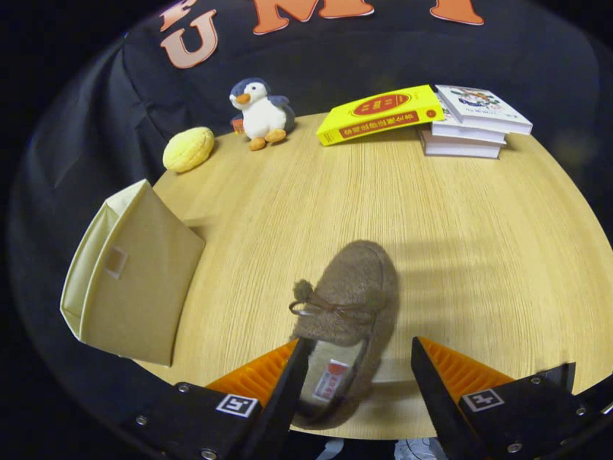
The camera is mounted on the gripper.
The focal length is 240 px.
In three-dimensional space, how far apart are the spot at pixel (383, 136) and the spot at pixel (244, 161)?
around 33.9 centimeters

How far does the spot at pixel (279, 128) lie from the point of view of this shot?
around 55.3 centimeters

depth of the spot at pixel (244, 161)
around 57.2 centimeters

Is the spot at pixel (331, 345) in front of the spot at pixel (524, 263), as seen from the camera? (Y/N)
Y

What's the range from the camera to the spot at pixel (314, 209)?
around 38.2 centimeters

Depth estimate for the spot at pixel (383, 136), please.
around 45.8 centimeters

How far does the camera sit from the spot at pixel (344, 76)?
around 56.0 centimeters

